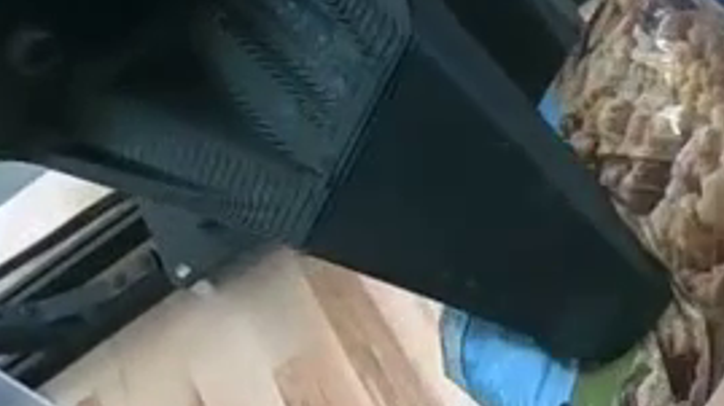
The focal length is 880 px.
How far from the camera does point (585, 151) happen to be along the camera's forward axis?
0.094 m

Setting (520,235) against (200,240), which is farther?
(200,240)

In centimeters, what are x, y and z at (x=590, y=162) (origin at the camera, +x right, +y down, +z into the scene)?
(2.5, -0.4, 9.4)

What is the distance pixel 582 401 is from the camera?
0.273 ft

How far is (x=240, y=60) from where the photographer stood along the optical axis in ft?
0.325

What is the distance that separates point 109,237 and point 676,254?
21.72 inches

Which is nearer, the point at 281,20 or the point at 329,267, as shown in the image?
the point at 281,20

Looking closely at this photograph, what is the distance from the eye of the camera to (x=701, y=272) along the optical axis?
8.4cm

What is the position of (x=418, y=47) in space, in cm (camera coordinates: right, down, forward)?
(0.6, -1.5, 8.5)

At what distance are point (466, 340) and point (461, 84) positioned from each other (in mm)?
30

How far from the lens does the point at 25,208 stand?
67.2cm

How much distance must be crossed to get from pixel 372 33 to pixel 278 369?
0.436 metres

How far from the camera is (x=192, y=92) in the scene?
10.2 centimetres

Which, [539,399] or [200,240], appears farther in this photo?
[200,240]

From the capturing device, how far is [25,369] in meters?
0.570

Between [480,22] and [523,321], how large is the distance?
4.7cm

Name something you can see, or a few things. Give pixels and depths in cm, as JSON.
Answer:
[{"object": "granola bar", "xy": [698, 203], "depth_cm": 8.5}]

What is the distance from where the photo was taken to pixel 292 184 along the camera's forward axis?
0.096 m
